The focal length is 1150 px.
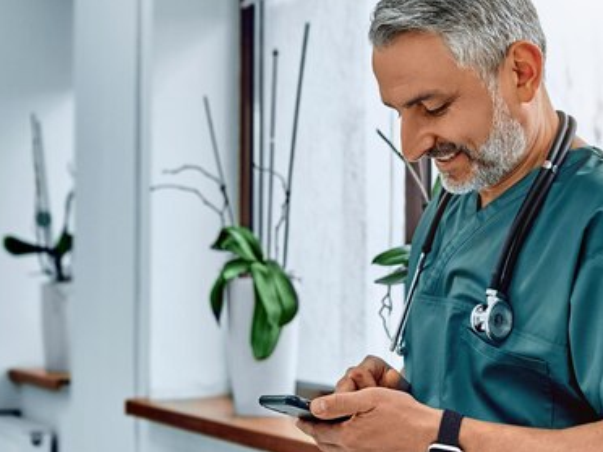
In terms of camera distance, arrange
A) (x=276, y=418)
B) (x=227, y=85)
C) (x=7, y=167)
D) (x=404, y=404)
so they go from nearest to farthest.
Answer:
1. (x=404, y=404)
2. (x=276, y=418)
3. (x=227, y=85)
4. (x=7, y=167)

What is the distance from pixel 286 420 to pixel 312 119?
0.74 meters

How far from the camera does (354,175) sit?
8.33ft

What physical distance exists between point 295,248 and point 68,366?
48.0 inches

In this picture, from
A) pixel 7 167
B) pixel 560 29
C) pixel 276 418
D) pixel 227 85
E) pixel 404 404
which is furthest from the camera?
pixel 7 167

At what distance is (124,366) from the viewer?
293 centimetres

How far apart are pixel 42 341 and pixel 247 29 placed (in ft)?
4.94

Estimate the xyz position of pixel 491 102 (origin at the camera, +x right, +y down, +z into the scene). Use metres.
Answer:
(0.21, -0.13, 1.26)

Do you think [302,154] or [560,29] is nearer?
[560,29]

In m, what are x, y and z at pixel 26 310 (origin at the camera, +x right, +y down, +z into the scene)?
(-0.97, 0.30, 4.04)

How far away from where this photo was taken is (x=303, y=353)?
272 centimetres

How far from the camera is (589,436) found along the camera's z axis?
3.69ft

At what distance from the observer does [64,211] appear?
13.5 ft

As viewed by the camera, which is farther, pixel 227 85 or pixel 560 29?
pixel 227 85

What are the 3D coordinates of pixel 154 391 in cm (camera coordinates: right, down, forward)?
(-36, 40, 282)

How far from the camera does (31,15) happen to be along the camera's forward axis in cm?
407

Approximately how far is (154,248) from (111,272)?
255 mm

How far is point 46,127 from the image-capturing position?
13.4 ft

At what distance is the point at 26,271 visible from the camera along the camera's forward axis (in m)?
4.05

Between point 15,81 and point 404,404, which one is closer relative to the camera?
point 404,404

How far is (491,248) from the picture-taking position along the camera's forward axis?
1314 millimetres

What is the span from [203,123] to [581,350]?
1865 mm

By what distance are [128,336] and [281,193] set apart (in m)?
0.53
